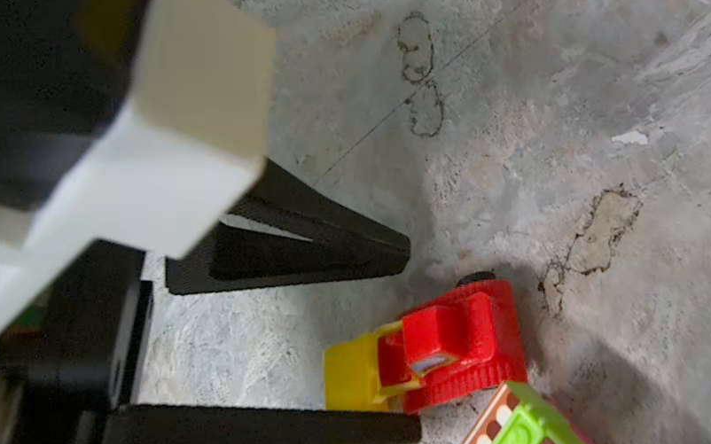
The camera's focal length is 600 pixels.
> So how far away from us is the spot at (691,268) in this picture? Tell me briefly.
It's 14.7 centimeters away.
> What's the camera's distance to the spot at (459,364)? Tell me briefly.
16.8 centimeters.
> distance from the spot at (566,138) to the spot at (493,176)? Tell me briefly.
Estimated: 2.8 centimeters.
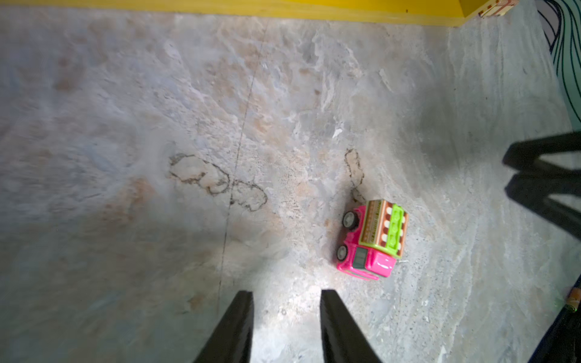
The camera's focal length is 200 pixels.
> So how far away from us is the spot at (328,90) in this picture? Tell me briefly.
It's 16.2 centimeters away.
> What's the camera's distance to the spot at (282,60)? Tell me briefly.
14.8 centimeters.
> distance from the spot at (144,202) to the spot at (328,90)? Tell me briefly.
Estimated: 14.5 centimeters.
